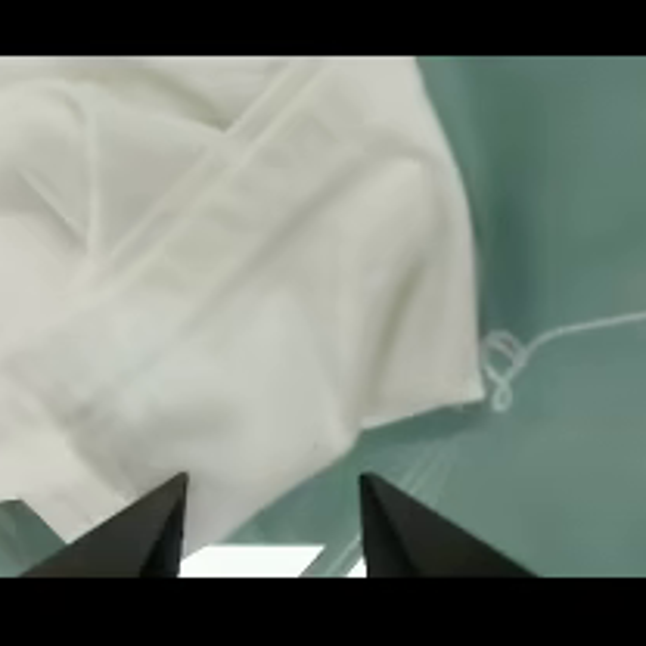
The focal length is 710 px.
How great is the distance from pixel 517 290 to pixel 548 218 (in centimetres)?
2.0

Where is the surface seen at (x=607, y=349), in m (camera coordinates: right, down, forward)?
(0.070, 0.007, 0.182)

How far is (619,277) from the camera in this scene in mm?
175

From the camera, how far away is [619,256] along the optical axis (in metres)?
0.174

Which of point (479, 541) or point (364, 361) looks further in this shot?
point (364, 361)

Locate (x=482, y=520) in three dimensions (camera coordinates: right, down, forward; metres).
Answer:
(0.047, 0.059, 0.213)

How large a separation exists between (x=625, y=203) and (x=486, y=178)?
0.106 feet

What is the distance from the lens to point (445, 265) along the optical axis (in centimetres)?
19.4

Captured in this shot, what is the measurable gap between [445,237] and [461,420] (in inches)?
2.10

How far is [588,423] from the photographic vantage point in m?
0.190

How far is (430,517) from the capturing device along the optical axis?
6.37 inches

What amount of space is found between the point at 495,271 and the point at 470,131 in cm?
3.6

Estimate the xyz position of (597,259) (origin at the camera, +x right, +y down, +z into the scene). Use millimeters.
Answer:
(65, -15, 176)

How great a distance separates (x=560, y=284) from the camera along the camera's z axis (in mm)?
182

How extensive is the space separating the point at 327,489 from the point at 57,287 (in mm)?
115

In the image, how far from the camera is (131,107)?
220 mm

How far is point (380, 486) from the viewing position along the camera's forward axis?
184mm

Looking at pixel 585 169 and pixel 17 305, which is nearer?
pixel 585 169

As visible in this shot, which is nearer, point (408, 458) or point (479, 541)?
point (479, 541)

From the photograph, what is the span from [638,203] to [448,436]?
0.081m

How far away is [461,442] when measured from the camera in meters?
0.209
